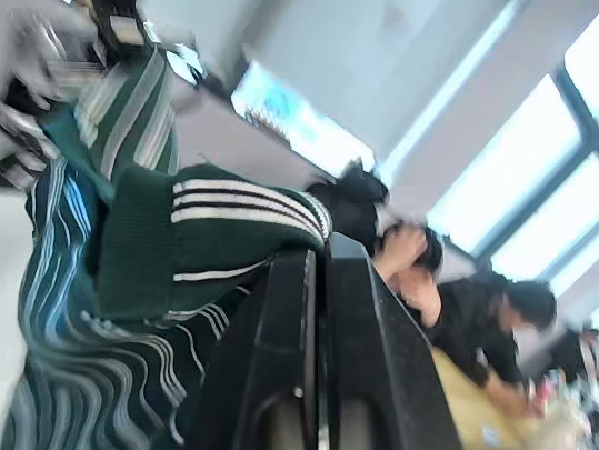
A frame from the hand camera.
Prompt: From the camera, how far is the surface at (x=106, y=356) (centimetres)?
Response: I'd estimate 12.9cm.

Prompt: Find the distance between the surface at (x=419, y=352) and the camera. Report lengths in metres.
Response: 0.059m, roughly.

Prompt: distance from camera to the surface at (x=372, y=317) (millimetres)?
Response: The depth is 61mm.

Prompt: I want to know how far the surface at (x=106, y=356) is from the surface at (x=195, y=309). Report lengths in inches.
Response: Best guess: 2.4in.

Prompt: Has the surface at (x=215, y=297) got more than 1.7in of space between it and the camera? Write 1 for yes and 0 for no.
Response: 1

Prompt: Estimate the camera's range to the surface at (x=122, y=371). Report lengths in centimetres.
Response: 12.4cm.

